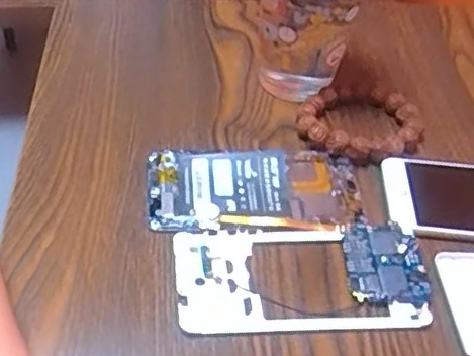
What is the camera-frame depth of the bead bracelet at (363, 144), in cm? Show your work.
Edges: (295, 120), (423, 128)
Real size across the line of sight ~ 9.3 cm
Apparent size = sqrt((423 - 295)**2 + (128 - 120)**2) = 128 px
Focal length ~ 630 px
Depth = focal length * real size / apparent size = 630 * 9.3 / 128 = 45.8 cm
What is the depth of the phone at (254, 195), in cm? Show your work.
Edges: (146, 190), (358, 190)
Real size across the line of sight ~ 14.1 cm
Apparent size = 358 - 146 = 212 px
Depth = focal length * real size / apparent size = 630 * 14.1 / 212 = 41.9 cm
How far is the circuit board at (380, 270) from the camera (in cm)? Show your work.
Edges: (344, 265), (423, 265)
Real size across the line of sight ~ 4.7 cm
Apparent size = 423 - 344 = 79 px
Depth = focal length * real size / apparent size = 630 * 4.7 / 79 = 37.5 cm
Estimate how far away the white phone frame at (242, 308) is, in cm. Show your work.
Edges: (177, 305), (428, 305)
Real size across the line of sight ~ 14.9 cm
Apparent size = 428 - 177 = 251 px
Depth = focal length * real size / apparent size = 630 * 14.9 / 251 = 37.4 cm
